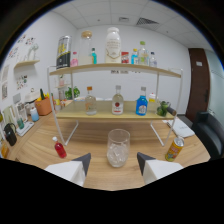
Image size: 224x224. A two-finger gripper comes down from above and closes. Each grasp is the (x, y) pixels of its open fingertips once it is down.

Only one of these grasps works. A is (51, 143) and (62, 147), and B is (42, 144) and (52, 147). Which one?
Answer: A

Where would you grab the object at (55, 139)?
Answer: [[52, 146], [63, 144]]

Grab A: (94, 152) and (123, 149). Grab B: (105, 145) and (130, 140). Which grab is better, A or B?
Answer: B

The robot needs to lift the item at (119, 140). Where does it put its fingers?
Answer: [[104, 142], [133, 143]]

